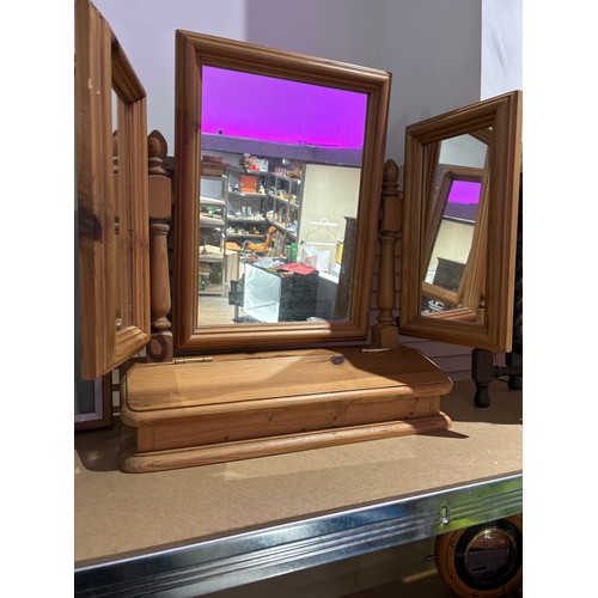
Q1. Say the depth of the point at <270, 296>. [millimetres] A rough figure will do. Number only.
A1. 1069

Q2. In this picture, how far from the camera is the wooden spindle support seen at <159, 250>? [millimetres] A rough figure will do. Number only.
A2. 986

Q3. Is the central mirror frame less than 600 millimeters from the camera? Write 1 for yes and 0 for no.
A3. 0

